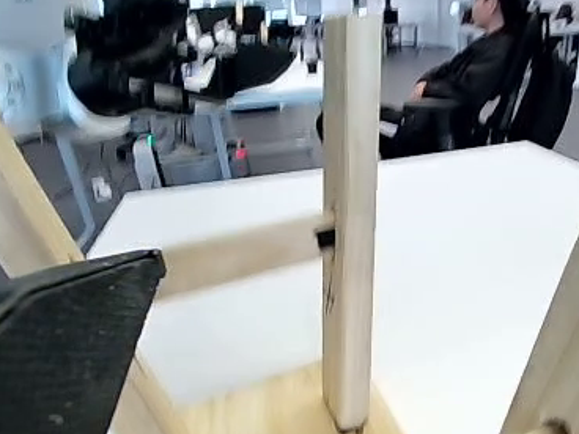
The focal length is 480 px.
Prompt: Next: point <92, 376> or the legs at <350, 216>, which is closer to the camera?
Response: point <92, 376>

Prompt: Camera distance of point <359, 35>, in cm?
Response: approximately 19.1 cm

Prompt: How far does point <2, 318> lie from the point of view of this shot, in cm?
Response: approximately 6.9 cm

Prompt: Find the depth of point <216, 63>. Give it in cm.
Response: approximately 34.0 cm

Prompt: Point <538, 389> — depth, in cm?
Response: approximately 12.8 cm

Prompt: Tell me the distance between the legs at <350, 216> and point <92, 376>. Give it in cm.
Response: approximately 15.4 cm

